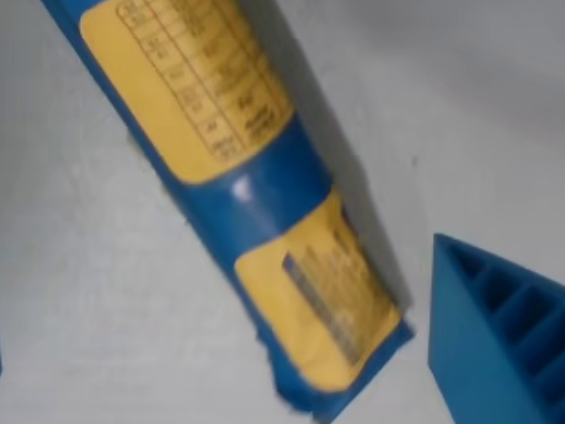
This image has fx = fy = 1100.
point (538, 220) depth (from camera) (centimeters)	30.3
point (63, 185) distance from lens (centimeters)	28.7
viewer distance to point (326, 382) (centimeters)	28.8
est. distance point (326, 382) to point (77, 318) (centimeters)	7.2
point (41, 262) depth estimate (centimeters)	29.5
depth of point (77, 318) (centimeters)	30.3
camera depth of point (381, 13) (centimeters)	27.6
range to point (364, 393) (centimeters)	32.1
